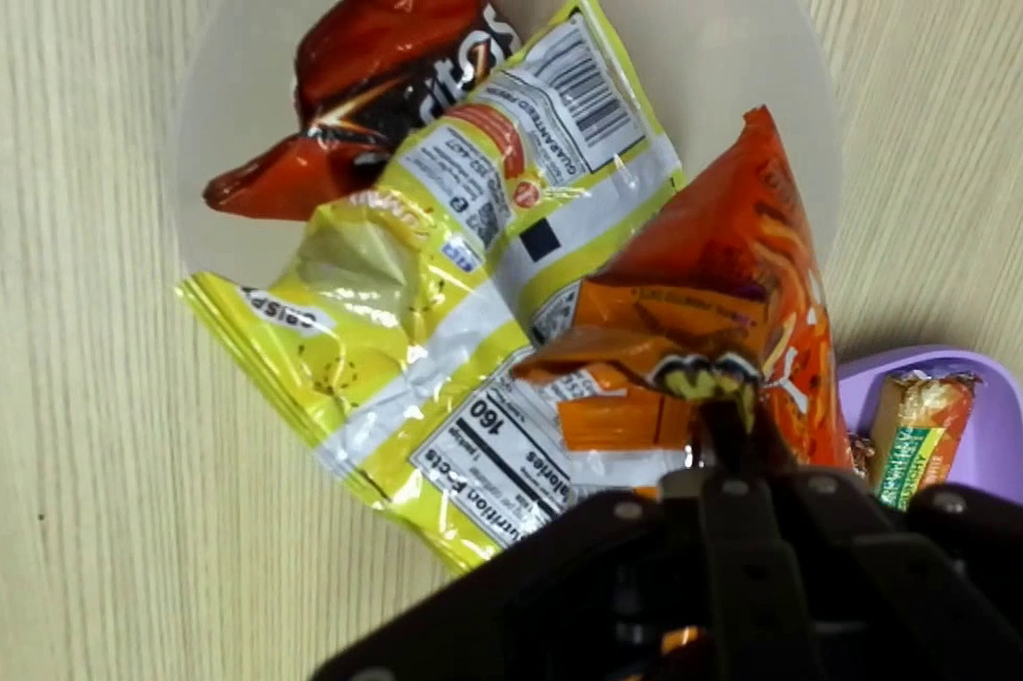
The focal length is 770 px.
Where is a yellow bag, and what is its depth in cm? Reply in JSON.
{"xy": [422, 293], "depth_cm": 20.7}
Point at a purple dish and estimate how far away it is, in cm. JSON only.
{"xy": [993, 460], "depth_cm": 42.3}
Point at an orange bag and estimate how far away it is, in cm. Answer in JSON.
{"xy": [698, 328], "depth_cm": 16.0}
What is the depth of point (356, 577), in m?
0.385
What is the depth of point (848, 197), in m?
0.346
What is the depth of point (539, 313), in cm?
22.2
